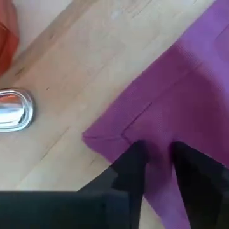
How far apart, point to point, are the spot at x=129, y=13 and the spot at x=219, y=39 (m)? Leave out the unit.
0.046
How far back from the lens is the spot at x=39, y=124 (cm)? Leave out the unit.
9.3
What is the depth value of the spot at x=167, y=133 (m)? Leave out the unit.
0.099
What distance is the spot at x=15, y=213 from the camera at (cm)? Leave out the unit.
3.6
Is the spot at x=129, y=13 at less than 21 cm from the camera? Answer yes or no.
Yes
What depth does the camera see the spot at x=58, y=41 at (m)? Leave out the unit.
0.089
